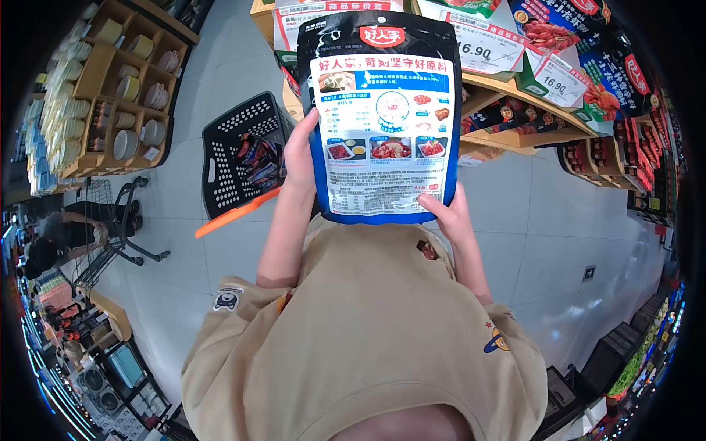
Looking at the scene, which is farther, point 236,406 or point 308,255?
point 308,255

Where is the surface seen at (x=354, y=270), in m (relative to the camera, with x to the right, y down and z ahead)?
(0.005, 0.048, 0.260)

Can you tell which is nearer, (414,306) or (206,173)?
(414,306)

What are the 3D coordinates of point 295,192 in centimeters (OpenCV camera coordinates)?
(-6.4, -4.4, 25.9)

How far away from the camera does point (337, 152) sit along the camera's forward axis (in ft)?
0.777

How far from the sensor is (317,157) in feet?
0.803

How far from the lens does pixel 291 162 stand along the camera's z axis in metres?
0.224

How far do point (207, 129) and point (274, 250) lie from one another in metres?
0.895

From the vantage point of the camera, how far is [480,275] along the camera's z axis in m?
0.309

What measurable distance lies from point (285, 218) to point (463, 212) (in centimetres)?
22.9

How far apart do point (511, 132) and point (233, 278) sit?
93.3 centimetres

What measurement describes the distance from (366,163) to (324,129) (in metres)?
0.060

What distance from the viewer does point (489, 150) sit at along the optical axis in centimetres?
88.0

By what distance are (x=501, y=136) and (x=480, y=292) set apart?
24.43 inches

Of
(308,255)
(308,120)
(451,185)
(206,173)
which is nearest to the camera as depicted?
(308,120)

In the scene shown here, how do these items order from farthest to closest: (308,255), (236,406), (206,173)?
(206,173) → (308,255) → (236,406)

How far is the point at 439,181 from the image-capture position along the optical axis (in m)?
0.251

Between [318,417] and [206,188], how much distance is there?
36.15 inches

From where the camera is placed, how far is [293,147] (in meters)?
0.211

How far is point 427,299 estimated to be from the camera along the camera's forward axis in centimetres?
21.8

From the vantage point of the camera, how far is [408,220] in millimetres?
283

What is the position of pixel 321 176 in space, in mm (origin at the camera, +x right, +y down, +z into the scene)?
(-33, -62, 260)
